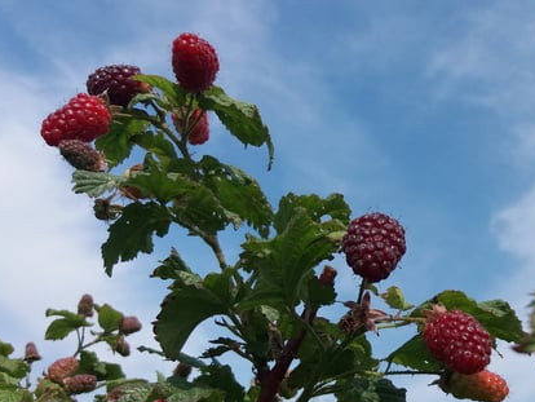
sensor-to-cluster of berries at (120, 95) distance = 0.65 meters
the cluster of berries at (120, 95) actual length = 0.09 meters
